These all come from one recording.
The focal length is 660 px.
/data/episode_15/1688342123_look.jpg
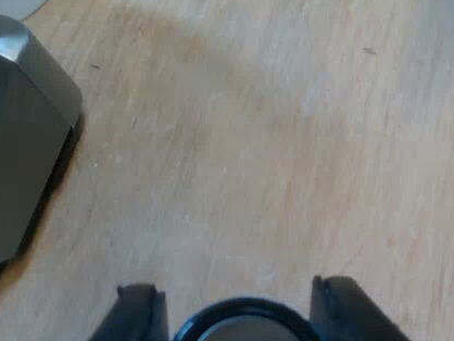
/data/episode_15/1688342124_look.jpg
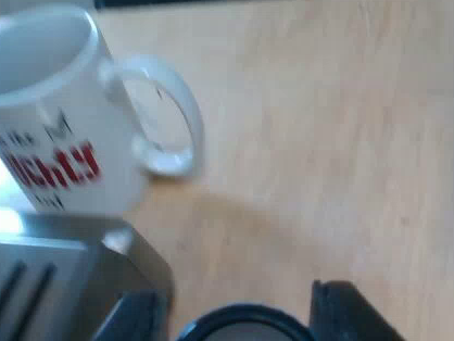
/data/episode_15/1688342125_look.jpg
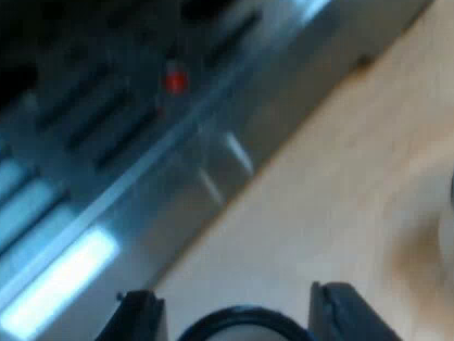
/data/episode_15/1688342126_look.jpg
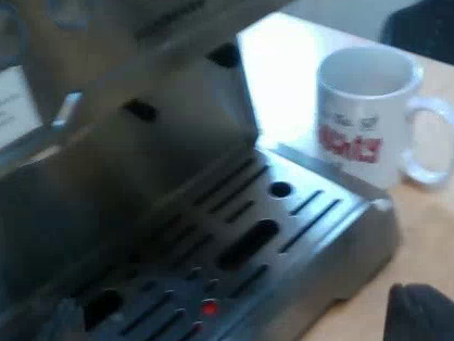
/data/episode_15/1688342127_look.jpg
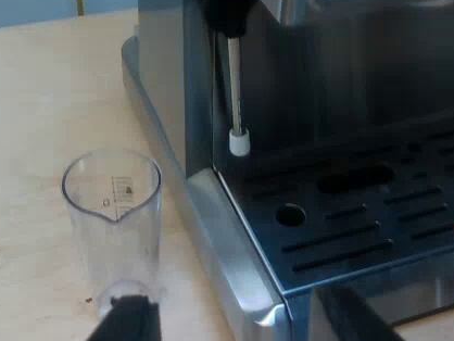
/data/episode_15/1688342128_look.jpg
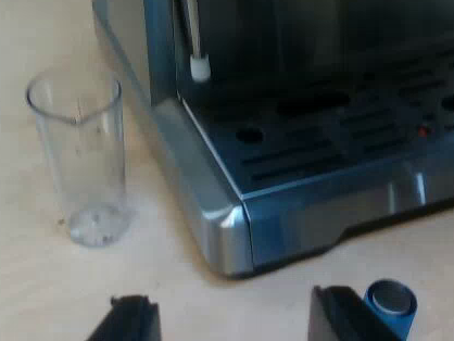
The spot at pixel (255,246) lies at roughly 39.2cm from the camera.
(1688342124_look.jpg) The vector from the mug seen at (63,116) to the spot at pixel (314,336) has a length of 25.8cm.
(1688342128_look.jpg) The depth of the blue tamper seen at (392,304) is 32.4cm.
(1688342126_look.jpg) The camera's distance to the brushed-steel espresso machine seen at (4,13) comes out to 20.8cm.
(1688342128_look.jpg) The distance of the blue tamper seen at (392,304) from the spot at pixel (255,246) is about 9.6cm.
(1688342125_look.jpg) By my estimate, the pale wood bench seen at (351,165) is 29.5cm from the camera.
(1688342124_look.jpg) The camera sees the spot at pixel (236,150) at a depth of 40.2cm.
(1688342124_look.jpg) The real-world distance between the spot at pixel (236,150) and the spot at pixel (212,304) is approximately 11.0cm.
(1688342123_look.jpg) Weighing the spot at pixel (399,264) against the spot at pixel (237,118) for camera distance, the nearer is the spot at pixel (399,264).
